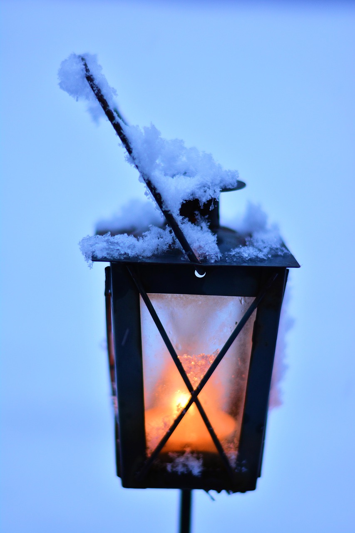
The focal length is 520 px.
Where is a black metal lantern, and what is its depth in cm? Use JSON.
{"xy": [191, 355], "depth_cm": 28.2}
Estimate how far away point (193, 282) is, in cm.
26.5
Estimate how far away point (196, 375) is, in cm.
28.1
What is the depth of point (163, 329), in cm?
27.2
